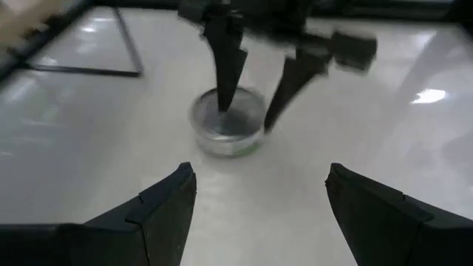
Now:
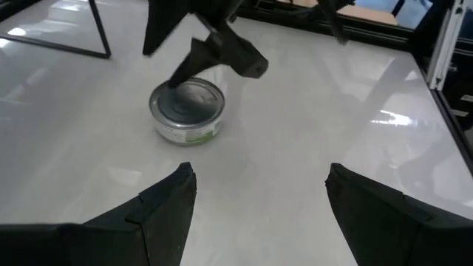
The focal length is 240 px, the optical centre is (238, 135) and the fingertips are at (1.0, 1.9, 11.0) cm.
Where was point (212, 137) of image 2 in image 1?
[258, 146]
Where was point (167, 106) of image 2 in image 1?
[208, 119]
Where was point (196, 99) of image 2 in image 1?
[242, 110]
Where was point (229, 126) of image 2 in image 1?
[274, 133]
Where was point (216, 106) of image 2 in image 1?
[262, 116]
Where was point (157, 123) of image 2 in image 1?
[199, 137]
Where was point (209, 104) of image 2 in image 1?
[255, 114]
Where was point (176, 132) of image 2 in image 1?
[221, 145]
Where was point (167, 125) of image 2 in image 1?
[210, 138]
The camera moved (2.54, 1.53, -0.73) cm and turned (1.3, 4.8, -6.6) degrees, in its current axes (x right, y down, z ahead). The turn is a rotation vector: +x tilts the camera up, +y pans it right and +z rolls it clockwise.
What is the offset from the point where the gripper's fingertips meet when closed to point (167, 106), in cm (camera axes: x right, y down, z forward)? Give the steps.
In image 1: (208, 119)
Lens distortion: small
Without the rotation = (208, 119) rotated by (-1.3, -4.8, 6.6) degrees = (189, 120)
Disparity in x = 189 - 167 = 22 px
Pixels from centre = 189 - 238 = -49 px
Depth = (focal length * move right - pixels from centre * move ahead) / disparity = (240 * 2.54 - (-49) * (-0.73)) / 22 = (609.6 - 35.77) / 22 = 573.83 / 22 = 26.1 cm
Right of the camera = (x - centre x) * depth / focal length = (167 - 238) * 26.1 / 240 = -7.7 cm
Down from the camera = (y - centre y) * depth / focal length = (106 - 135) * 26.1 / 240 = -3.2 cm
From the fingertips = (right, down, depth) - fingertips = (-7.7, -3.2, 26.1) - (1.0, 1.9, 11.0) = (-8.7, -5.1, 15.1) cm
Between the fingers? no
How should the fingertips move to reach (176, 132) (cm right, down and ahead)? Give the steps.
In image 1: (221, 145)
Lens distortion: small
Without the rotation = (221, 145) rotated by (-1.3, -4.8, 6.6) degrees = (199, 147)
Disparity in x = 199 - 176 = 23 px
Pixels from centre = 199 - 238 = -39 px
Depth = (focal length * move right - pixels from centre * move ahead) / disparity = (240 * 2.54 - (-39) * (-0.73)) / 23 = (609.6 - 28.47) / 23 = 581.13 / 23 = 25.3 cm
Right of the camera = (x - centre x) * depth / focal length = (176 - 238) * 25.3 / 240 = -6.5 cm
Down from the camera = (y - centre y) * depth / focal length = (132 - 135) * 25.3 / 240 = -0.3 cm
From the fingertips = (right, down, depth) - fingertips = (-6.5, -0.3, 25.3) - (1.0, 1.9, 11.0) = (-7.5, -2.2, 14.3) cm
Between the fingers? no
